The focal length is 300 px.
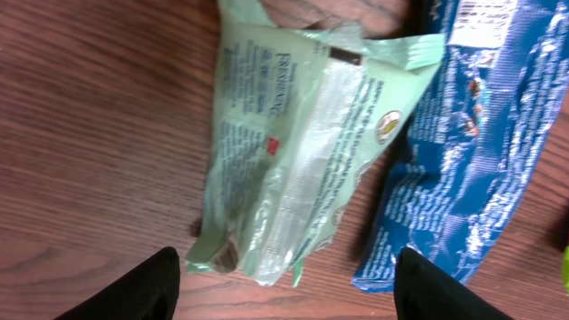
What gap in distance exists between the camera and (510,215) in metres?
0.124

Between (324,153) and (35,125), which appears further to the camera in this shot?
(35,125)

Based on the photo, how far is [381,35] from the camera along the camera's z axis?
0.403ft

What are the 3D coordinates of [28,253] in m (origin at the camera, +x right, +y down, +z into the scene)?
(-0.132, 0.048, 0.151)

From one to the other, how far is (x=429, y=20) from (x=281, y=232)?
0.094 metres

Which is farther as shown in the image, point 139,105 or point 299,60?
point 139,105

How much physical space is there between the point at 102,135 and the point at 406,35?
0.138 meters

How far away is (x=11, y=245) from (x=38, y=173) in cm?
4.7

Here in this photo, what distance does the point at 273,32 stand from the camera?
3.62 inches

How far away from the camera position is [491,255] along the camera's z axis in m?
0.184

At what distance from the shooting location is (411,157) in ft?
0.410

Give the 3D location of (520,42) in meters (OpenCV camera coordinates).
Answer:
(0.080, -0.040, 0.099)

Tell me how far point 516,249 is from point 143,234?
22.2 centimetres

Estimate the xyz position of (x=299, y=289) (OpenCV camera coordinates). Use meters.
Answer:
(0.009, 0.079, 0.180)

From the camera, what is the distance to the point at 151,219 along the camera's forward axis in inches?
5.87

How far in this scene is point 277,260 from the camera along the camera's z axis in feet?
0.384

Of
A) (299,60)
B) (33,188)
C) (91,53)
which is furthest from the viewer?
(33,188)

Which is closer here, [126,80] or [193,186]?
[126,80]

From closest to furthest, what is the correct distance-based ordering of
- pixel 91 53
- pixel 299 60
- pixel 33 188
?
pixel 299 60 < pixel 91 53 < pixel 33 188

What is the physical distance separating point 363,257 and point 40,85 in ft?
0.550

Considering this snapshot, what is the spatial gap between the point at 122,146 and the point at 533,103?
165 millimetres

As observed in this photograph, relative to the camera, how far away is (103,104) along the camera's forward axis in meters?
0.123

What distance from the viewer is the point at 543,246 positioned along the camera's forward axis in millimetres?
186
